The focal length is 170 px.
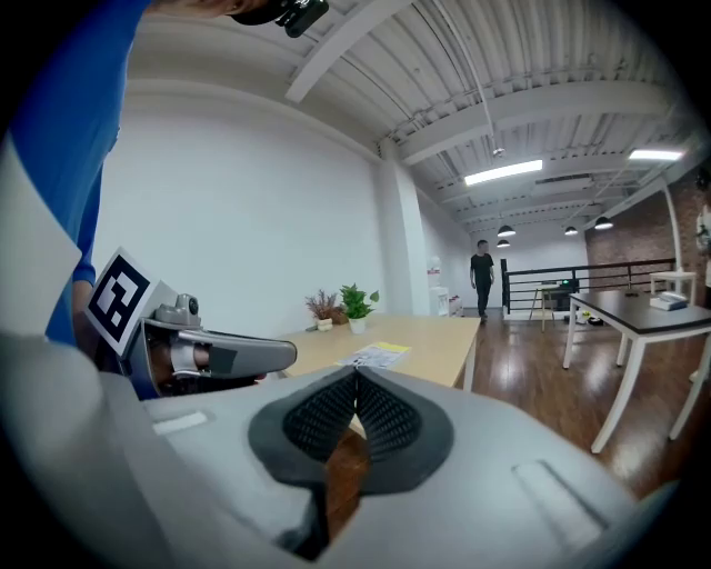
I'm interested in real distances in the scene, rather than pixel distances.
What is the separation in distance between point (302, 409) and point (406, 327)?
990mm

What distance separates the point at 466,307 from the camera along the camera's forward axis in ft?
15.609

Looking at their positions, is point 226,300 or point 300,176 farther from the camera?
point 300,176

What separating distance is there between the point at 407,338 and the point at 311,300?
634 mm

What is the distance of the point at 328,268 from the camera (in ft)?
4.448

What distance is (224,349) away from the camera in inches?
3.97

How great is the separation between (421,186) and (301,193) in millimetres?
2541

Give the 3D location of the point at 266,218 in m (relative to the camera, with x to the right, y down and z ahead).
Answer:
(-0.618, -0.435, 0.999)

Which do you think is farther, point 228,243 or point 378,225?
point 378,225

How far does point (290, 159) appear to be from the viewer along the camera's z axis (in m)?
1.116

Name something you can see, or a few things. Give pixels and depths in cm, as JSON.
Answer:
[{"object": "book", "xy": [376, 357], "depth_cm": 59.8}]

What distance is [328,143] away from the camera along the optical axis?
4.584 feet

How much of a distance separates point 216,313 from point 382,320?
3.546 ft

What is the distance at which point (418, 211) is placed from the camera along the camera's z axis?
2119mm

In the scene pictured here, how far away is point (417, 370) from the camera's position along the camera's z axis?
488mm

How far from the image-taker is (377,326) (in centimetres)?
108.2

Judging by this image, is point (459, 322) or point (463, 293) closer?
point (459, 322)

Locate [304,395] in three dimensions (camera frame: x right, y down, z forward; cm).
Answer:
(-2.6, 5.5, 7.1)
